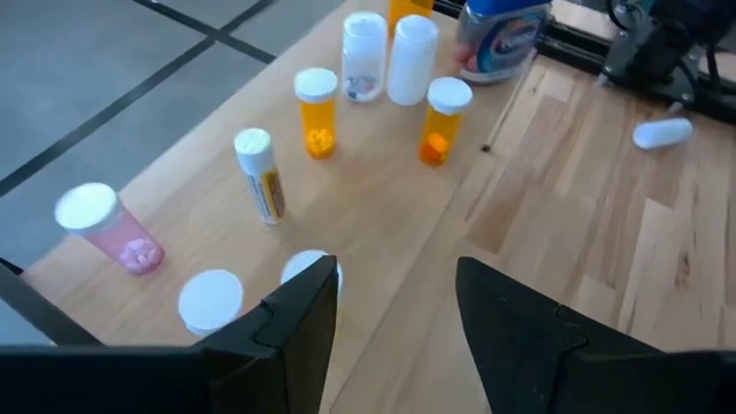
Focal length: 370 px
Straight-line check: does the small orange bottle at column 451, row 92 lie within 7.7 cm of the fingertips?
no

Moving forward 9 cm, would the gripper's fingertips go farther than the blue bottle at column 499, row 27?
no

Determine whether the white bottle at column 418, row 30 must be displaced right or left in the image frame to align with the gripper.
left

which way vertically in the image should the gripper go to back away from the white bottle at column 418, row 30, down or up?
down

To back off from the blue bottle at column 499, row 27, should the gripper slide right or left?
left

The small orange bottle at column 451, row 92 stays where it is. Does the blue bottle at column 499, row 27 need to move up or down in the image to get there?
down

